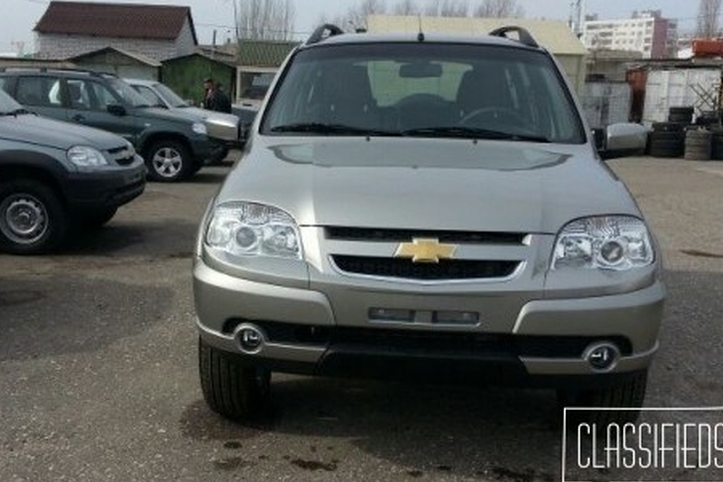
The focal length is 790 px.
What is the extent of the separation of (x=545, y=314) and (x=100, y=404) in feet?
7.06

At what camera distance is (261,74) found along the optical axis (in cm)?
2973

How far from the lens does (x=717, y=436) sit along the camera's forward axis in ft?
12.1

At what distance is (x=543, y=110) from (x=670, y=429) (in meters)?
1.67

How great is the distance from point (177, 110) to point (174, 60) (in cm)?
2033

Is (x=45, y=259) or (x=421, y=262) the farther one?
(x=45, y=259)

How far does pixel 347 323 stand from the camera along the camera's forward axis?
2.89 metres

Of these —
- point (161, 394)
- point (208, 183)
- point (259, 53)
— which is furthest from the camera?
point (259, 53)

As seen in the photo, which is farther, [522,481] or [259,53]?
[259,53]

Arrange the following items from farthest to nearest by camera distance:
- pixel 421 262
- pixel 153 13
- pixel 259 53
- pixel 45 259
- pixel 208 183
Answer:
pixel 153 13 > pixel 259 53 > pixel 208 183 > pixel 45 259 > pixel 421 262

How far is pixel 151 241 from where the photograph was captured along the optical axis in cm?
766

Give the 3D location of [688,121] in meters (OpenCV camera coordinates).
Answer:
(10.34, -3.80, 25.44)

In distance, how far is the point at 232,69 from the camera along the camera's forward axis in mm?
34591

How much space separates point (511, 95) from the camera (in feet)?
13.8

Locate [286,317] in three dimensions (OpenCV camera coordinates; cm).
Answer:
(-27, 28, 290)

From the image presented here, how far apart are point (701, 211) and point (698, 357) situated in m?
6.99

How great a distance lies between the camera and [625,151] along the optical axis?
4.75 metres

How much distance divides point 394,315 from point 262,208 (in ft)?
2.21

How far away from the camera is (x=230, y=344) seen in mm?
3025

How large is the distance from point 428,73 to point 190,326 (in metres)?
2.17

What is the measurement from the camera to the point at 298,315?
2892 mm

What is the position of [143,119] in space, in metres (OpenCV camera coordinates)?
(-3.40, -1.89, 12.19)

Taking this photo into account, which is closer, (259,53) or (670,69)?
(670,69)
